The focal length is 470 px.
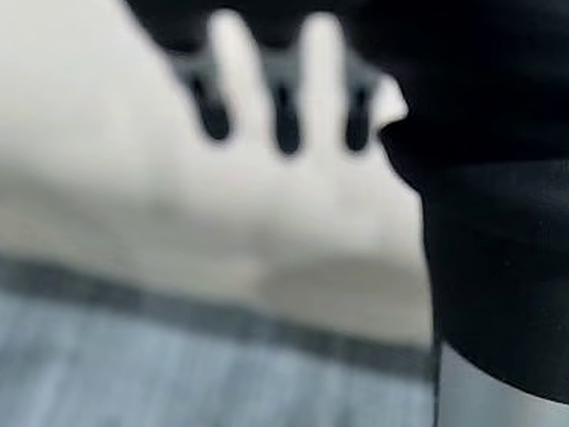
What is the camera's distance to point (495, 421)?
9.4 centimetres

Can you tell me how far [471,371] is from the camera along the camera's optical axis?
0.096 m

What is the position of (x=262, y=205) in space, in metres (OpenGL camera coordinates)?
(-0.014, 0.006, -0.335)

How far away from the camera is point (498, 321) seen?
0.289 ft

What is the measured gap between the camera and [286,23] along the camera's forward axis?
11.2cm

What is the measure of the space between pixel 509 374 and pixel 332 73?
213mm

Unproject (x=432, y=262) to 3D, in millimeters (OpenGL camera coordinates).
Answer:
(33, -11, -101)

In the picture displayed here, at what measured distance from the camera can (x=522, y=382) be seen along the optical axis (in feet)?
0.292

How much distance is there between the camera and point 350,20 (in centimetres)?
9.0

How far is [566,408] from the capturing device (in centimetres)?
8.6

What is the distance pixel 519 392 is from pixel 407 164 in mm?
52

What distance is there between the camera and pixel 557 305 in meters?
0.080

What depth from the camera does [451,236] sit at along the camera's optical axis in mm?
90

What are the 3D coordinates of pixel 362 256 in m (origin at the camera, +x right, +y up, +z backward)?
(0.061, -0.034, -0.363)
